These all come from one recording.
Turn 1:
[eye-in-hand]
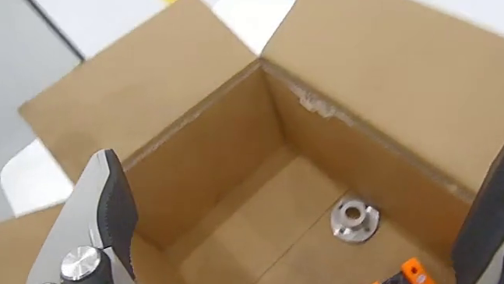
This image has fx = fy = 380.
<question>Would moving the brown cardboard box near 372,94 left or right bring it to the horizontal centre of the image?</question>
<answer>Left.</answer>
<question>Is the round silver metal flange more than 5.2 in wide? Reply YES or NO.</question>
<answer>NO.</answer>
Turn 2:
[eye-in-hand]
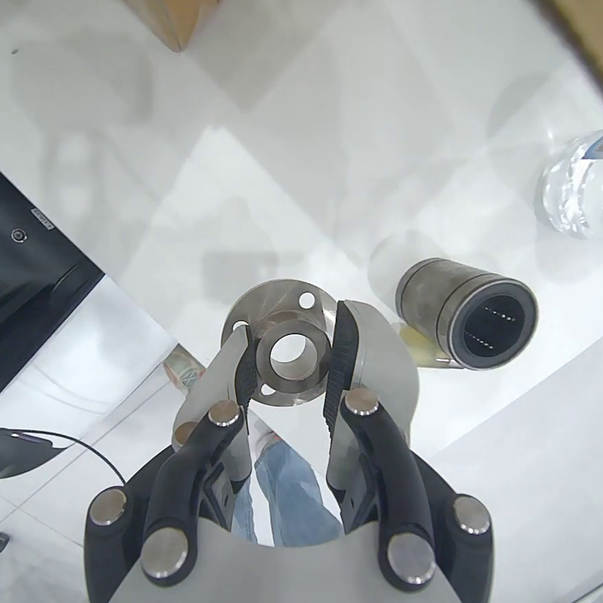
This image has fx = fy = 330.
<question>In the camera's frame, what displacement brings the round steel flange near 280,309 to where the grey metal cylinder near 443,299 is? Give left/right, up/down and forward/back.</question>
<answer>3.4 in to the right, then 0.2 in up, then 2.2 in forward.</answer>
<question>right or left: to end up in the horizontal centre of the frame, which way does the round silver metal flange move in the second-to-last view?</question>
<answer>Left.</answer>
